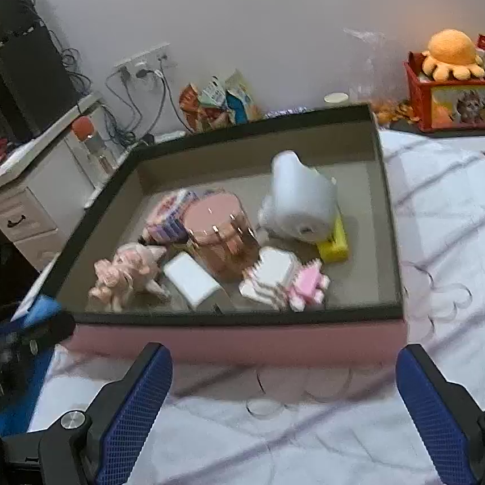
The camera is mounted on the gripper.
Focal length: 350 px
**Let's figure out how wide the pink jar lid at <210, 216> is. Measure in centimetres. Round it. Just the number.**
4

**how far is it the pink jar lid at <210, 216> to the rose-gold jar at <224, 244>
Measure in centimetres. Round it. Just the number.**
2

